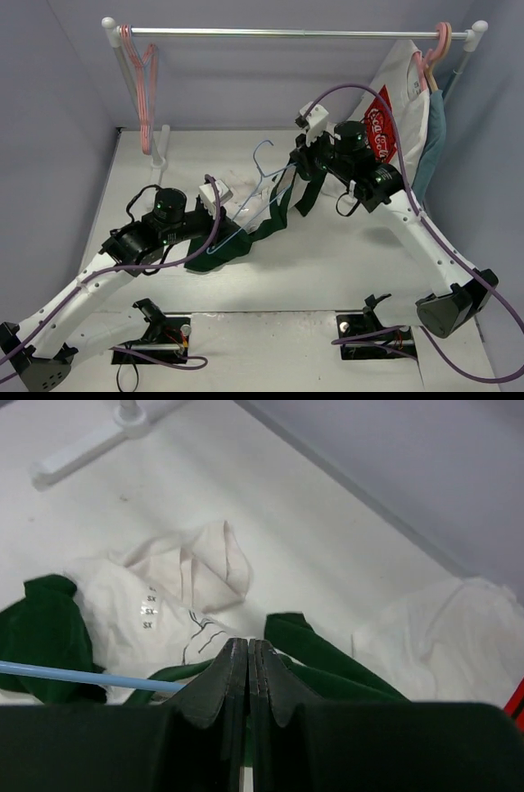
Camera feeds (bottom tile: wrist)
Q: Depth estimate for the point at x=302, y=494, please. I need it in centimeters. Return JSON.
A: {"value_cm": 60}
Q: Depth estimate for the point at x=336, y=432, please. I need it in centimeters. Return JSON.
A: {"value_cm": 59}
Q: Depth estimate for the point at x=18, y=582, please. I need it in centimeters. Return JSON.
A: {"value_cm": 48}
Q: Depth estimate for the white garment located at x=134, y=603, please. I need it in centimeters. Return JSON.
A: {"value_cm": 44}
Q: Depth estimate for the point at x=402, y=641, please. I need it in centimeters. Return JSON.
A: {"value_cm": 52}
